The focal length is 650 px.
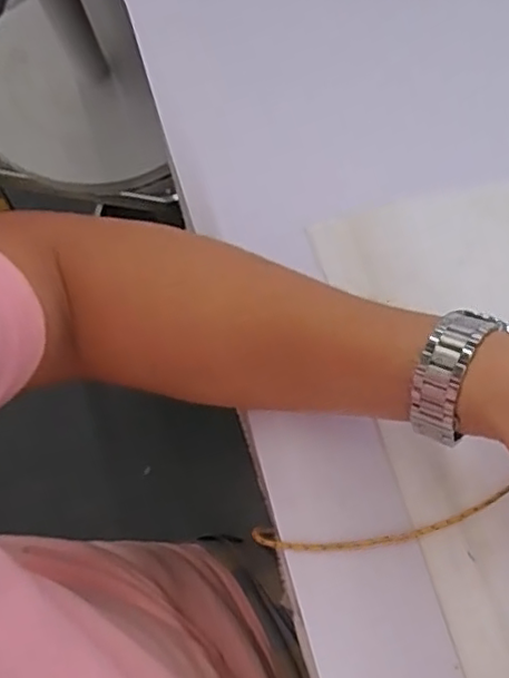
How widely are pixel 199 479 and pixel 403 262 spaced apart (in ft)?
2.725

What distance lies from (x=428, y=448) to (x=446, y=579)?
71mm

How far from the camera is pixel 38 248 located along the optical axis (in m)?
0.358

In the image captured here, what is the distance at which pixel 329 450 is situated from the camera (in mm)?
345

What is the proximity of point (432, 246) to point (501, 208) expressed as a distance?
4.9cm

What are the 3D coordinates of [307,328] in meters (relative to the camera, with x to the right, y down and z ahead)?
(0.026, -0.003, 0.295)

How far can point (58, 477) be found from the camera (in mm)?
1153

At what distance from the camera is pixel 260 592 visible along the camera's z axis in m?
0.492

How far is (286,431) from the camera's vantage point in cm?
34.8

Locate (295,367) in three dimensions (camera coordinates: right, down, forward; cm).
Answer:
(2.2, 1.5, 30.6)

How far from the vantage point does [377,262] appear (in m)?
0.425

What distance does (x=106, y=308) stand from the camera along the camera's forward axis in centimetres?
34.6

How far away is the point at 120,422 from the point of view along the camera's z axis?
1.160 m

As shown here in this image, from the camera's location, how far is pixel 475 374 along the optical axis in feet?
0.831

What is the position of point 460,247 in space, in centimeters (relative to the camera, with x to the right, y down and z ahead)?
(13.5, -5.7, 41.5)
